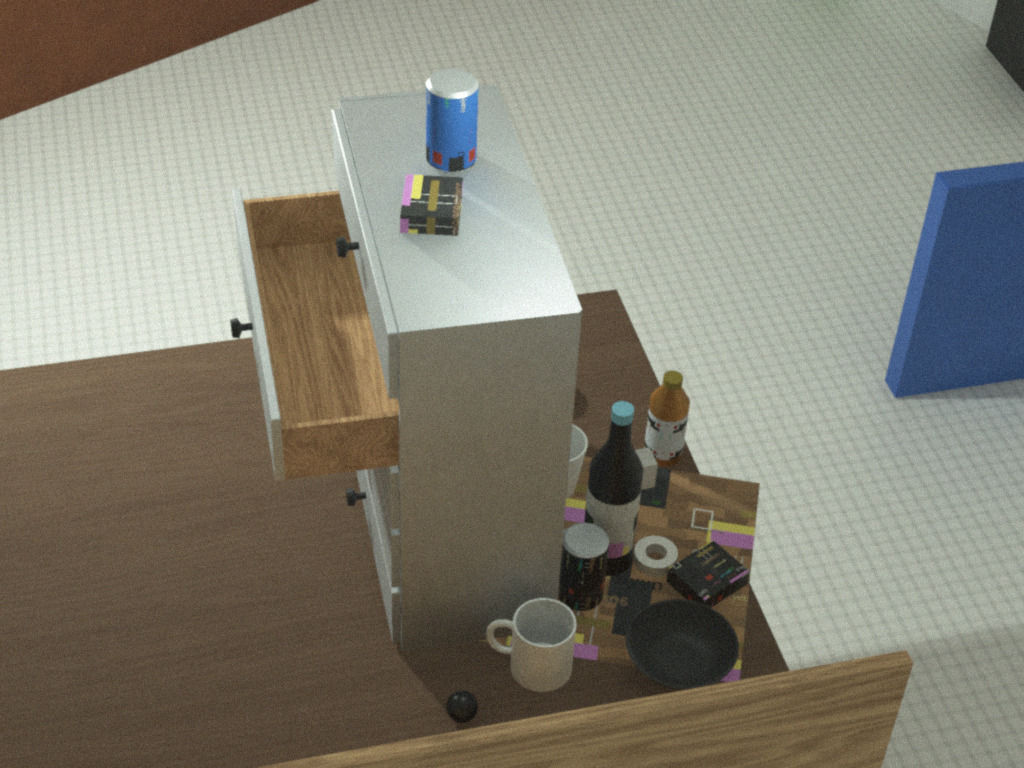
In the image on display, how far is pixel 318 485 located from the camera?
2.66 m

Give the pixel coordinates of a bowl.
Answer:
(682, 644)

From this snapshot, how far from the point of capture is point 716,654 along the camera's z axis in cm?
243.3

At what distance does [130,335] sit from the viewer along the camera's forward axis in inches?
150.85

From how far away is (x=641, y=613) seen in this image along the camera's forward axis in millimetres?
2443

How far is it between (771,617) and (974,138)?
69.68 inches

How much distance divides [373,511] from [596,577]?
1.080 feet

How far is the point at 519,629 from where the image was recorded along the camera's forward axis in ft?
7.88

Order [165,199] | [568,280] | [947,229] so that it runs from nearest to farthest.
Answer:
[568,280] → [947,229] → [165,199]

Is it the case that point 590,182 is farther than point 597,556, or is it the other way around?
point 590,182

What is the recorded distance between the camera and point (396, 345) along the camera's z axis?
2059 mm

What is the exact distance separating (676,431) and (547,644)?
0.42 meters

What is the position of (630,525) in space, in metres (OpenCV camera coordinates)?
(0.169, 0.202, 2.487)

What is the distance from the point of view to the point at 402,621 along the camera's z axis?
238.5 cm

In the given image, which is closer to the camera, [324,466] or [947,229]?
[324,466]

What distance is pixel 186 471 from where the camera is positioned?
2.67 m

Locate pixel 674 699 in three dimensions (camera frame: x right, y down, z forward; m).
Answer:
(0.185, 0.360, 1.988)

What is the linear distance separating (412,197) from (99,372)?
0.87 m
